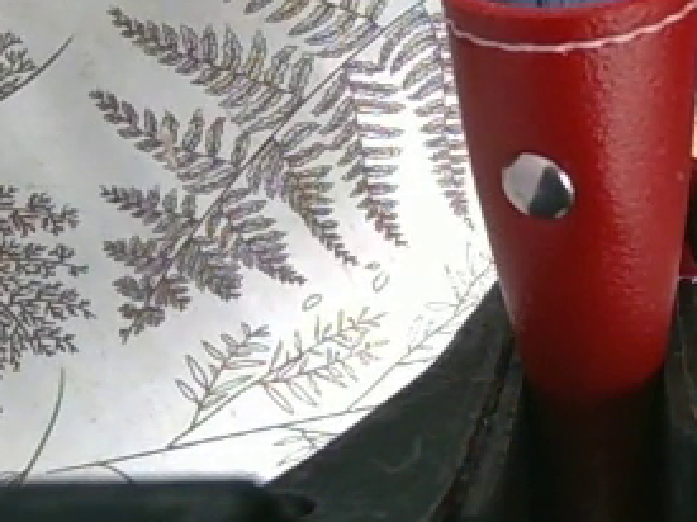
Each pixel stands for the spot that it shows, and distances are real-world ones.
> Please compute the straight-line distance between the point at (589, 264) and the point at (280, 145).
About 17.2 cm.
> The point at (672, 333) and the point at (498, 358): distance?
About 2.0 cm.
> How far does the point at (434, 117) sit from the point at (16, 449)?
About 11.6 cm.
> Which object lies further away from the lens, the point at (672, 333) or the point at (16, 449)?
The point at (16, 449).
